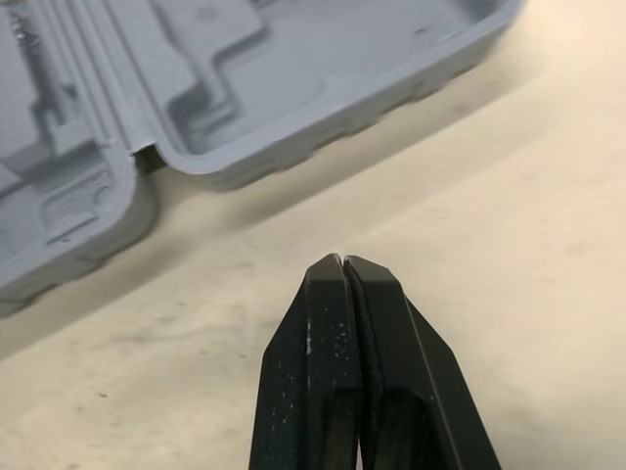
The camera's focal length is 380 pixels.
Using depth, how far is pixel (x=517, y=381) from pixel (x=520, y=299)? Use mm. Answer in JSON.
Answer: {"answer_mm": 23}
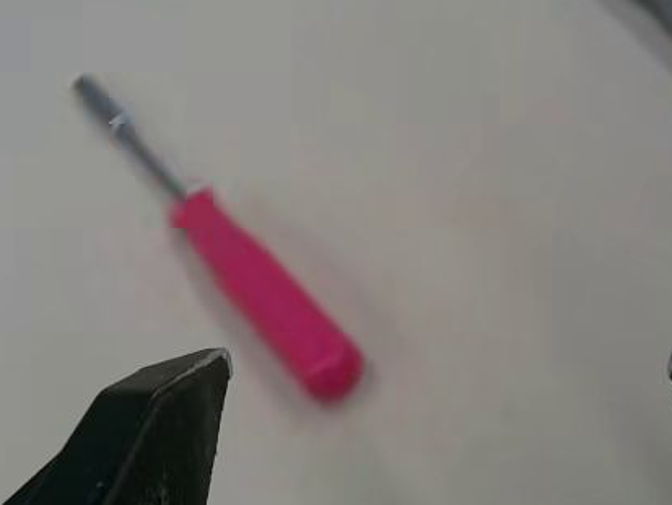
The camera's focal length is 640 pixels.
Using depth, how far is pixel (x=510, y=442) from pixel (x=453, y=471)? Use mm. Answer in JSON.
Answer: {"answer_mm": 18}
